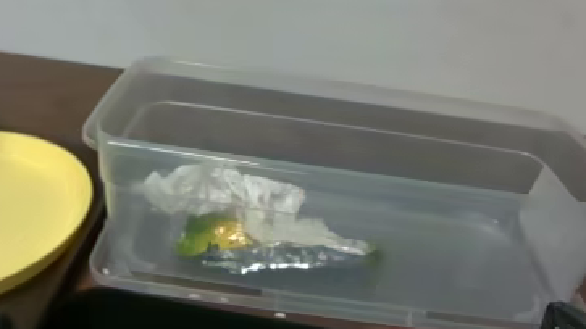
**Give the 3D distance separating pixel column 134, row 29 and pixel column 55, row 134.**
18 centimeters

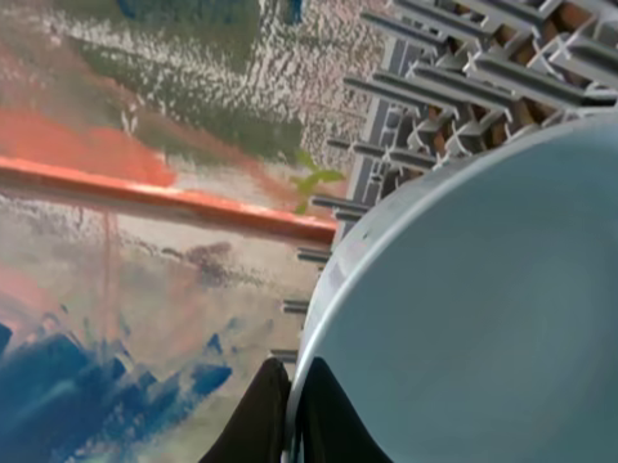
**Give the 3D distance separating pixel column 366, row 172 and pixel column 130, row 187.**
25 centimeters

